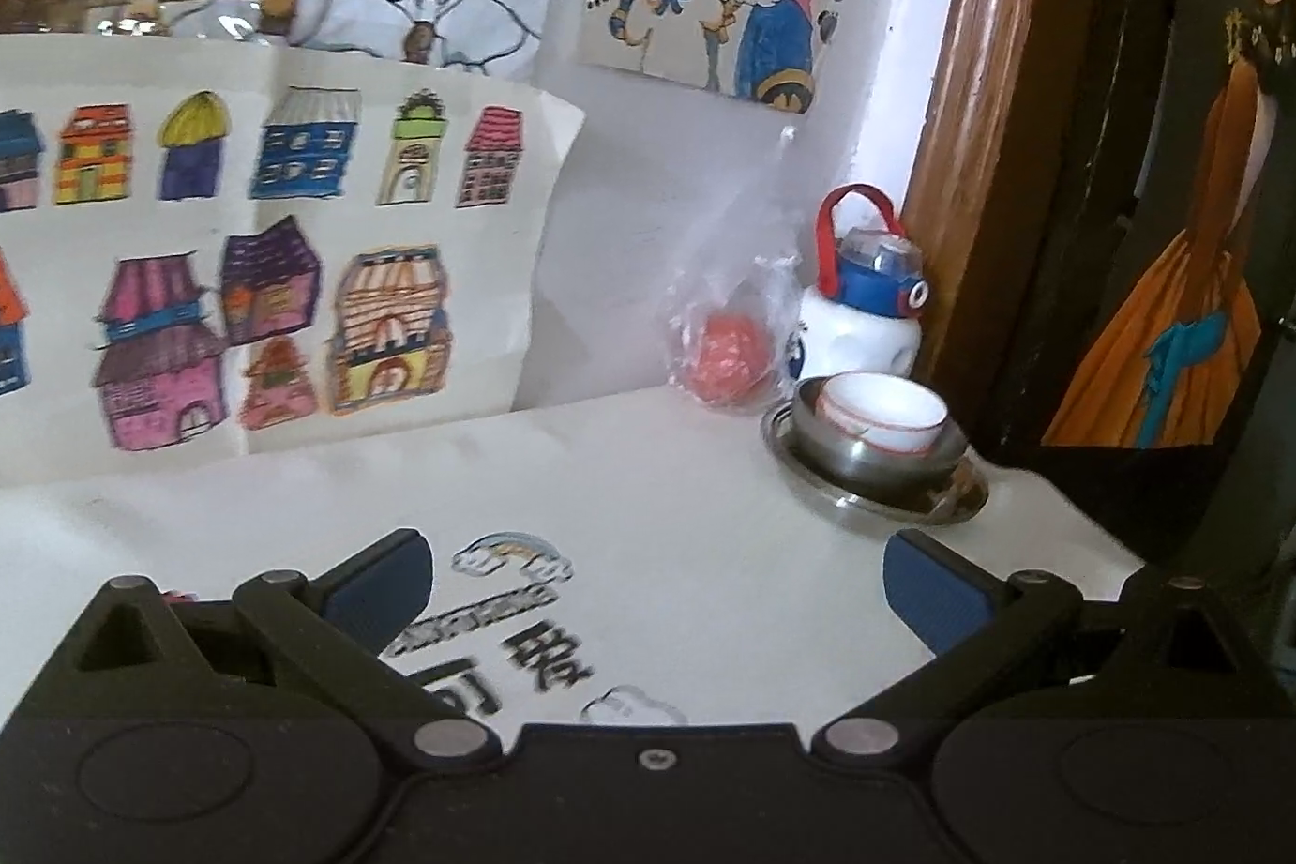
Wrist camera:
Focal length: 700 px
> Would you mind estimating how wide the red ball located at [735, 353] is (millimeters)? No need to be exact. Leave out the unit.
58
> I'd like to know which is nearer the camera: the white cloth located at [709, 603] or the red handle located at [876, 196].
white cloth
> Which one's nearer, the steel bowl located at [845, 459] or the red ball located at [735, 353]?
steel bowl
